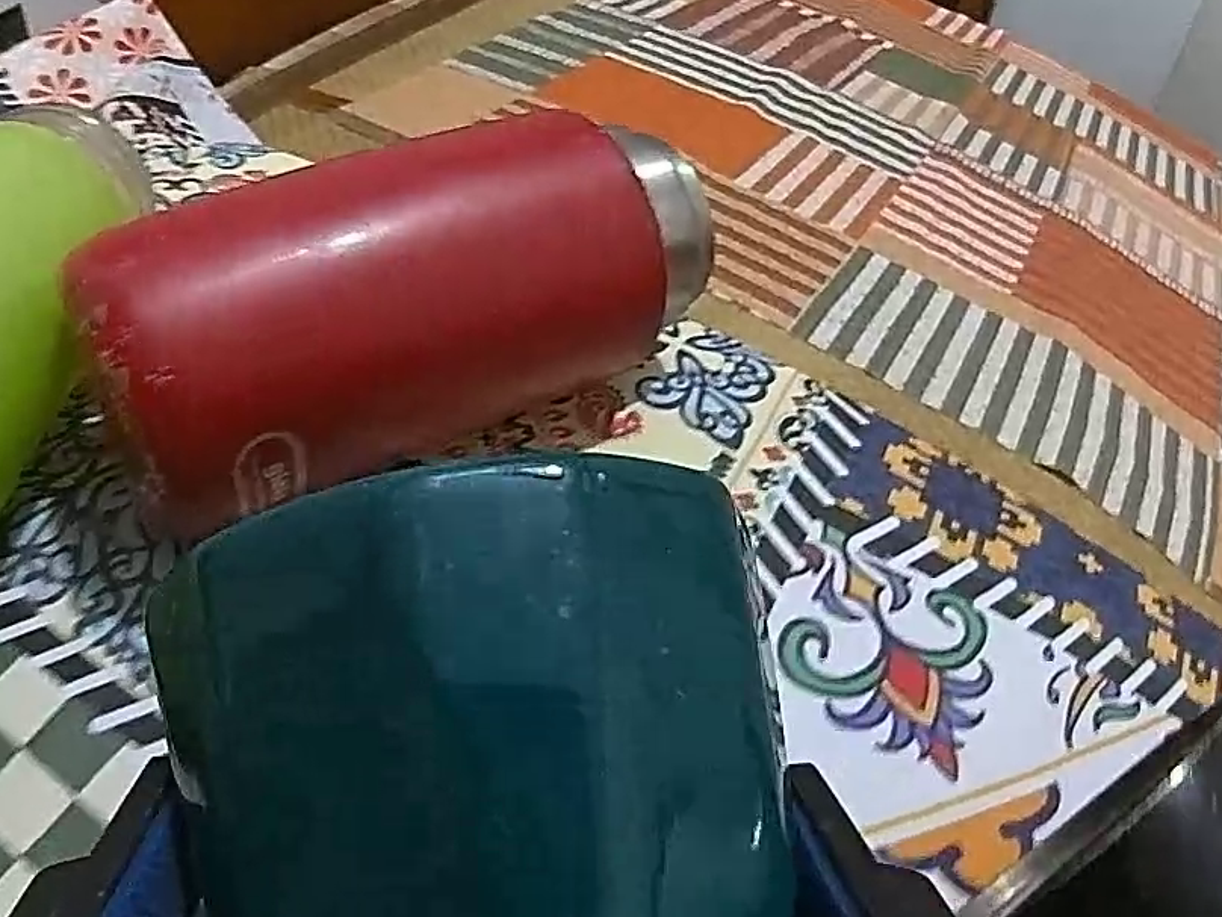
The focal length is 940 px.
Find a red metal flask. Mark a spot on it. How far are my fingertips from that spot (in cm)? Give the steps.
Where the fingertips would meet: pixel (486, 794), depth ~ 12.9 cm
Red metal flask: pixel (279, 338), depth ~ 14.4 cm
Ahead = object depth - fingertip depth = 14.4 - 12.9 = 1.5 cm
Right of the fingertips ~ -3.3 cm
Down from the fingertips ~ -6.8 cm
Total distance = sqrt(ahead**2 + right**2 + down**2) = sqrt(1.5**2 + (-3.3)**2 + (-6.8)**2) = 7.7 cm
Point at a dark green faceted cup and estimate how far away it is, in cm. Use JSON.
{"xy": [472, 734], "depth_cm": 7.7}
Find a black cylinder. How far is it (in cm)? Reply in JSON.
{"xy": [1195, 884], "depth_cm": 7.6}
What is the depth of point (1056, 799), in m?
0.15
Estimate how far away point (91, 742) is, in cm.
14.9
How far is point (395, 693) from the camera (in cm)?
7.9
